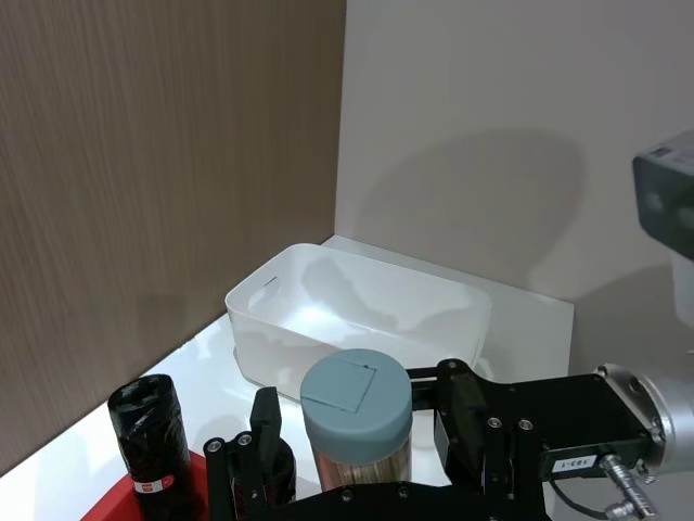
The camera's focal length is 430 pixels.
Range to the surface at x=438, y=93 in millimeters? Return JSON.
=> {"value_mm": 724}
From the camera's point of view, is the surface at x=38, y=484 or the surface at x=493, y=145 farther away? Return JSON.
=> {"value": "surface at x=493, y=145"}
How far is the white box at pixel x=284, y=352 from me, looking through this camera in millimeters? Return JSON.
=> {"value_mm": 488}
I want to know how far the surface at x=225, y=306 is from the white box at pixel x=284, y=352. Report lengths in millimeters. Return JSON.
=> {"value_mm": 226}
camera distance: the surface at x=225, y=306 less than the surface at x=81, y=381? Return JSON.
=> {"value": false}
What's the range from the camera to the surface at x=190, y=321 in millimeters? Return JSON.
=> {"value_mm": 612}
